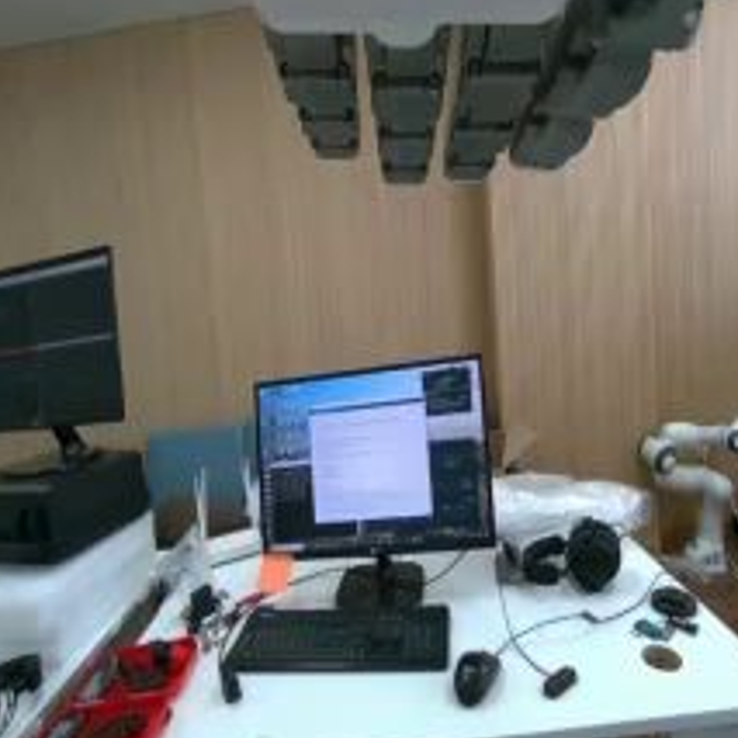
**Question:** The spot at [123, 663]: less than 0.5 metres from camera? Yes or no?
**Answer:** no

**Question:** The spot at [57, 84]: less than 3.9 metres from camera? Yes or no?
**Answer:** yes

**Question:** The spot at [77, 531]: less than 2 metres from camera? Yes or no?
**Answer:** yes

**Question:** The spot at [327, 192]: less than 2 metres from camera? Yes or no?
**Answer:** no

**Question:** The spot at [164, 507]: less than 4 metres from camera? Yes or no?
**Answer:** yes

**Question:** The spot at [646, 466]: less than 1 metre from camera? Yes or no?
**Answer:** no

